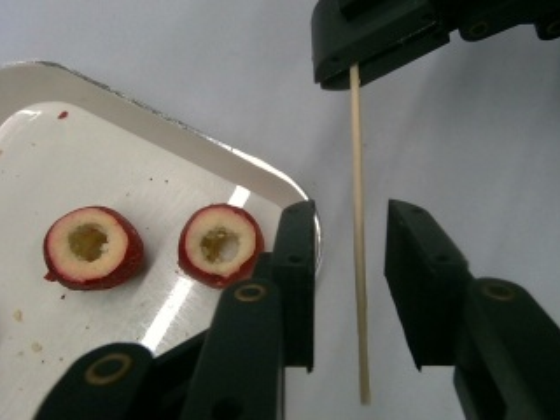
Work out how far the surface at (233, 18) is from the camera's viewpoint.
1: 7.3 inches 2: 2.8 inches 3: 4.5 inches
1: 7.3 inches

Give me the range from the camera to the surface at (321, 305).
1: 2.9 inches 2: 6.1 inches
2: 6.1 inches

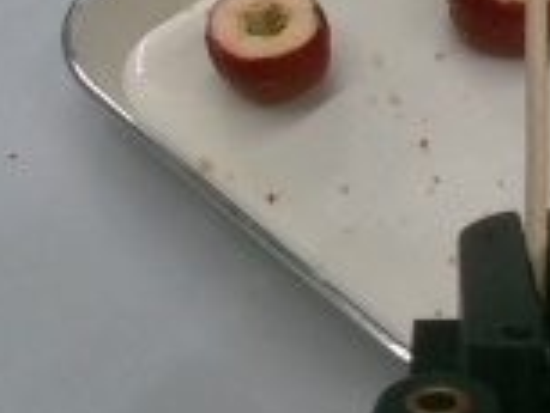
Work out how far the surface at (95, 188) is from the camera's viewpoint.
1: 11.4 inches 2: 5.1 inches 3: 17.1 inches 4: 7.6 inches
4: 7.6 inches

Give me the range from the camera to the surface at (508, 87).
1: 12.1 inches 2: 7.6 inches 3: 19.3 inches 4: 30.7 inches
2: 7.6 inches

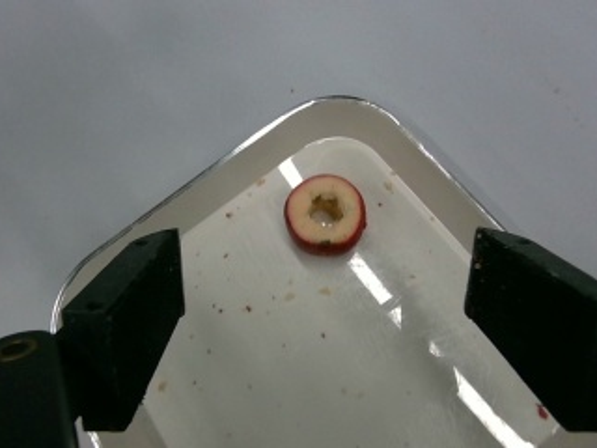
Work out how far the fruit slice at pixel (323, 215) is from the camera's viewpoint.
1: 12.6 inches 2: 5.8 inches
2: 5.8 inches

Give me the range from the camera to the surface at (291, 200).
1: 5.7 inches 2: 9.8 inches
1: 5.7 inches

